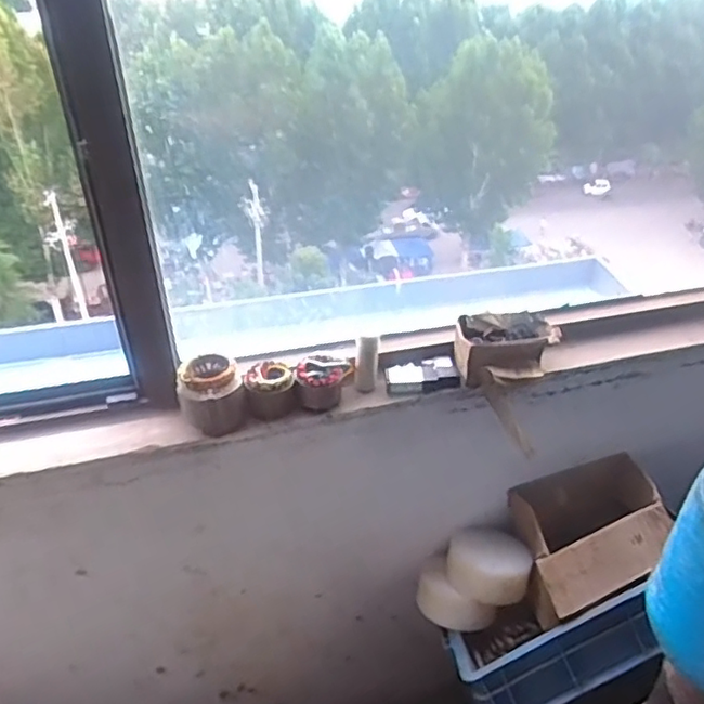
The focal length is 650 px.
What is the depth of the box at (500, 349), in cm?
105.6
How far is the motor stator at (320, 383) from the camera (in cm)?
99.5
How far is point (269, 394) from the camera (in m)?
0.943
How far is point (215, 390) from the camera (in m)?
0.891
